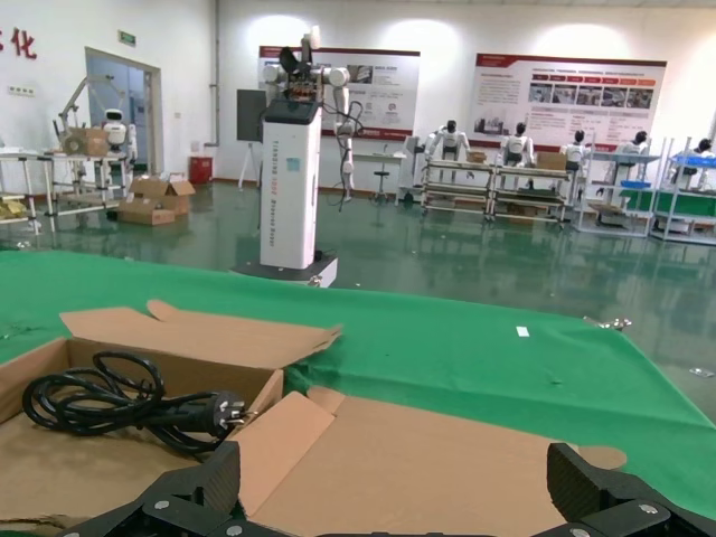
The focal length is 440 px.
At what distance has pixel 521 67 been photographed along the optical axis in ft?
19.14

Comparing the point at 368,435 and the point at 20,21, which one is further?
the point at 20,21

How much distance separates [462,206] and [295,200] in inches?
157.14

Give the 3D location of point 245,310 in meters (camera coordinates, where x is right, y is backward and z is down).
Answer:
(-0.189, -0.722, 0.065)

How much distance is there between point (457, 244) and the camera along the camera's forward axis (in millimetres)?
4568

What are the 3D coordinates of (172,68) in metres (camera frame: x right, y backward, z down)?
(-2.636, -6.106, -2.844)

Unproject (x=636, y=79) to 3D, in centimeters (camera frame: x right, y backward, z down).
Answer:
(355.7, -559.3, -246.8)

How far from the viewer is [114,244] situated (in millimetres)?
3847

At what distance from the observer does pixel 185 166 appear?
21.606 ft

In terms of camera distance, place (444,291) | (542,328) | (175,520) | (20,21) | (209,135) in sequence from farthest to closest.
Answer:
(209,135) > (20,21) > (444,291) > (542,328) > (175,520)

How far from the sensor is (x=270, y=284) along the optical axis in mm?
829

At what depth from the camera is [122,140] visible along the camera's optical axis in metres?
4.87

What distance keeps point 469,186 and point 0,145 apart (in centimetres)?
529.8

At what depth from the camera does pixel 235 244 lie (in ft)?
13.47

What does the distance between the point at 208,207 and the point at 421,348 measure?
5340 millimetres

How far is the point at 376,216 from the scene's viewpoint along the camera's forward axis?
18.222 ft

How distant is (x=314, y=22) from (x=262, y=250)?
4.86 metres

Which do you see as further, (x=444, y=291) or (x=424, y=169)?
(x=424, y=169)

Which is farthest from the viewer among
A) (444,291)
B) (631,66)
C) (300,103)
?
(631,66)

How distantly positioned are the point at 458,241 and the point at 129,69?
188.09 inches

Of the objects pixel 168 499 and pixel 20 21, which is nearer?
pixel 168 499

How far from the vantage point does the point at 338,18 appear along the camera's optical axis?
19.986 ft

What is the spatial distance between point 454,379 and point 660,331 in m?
2.88
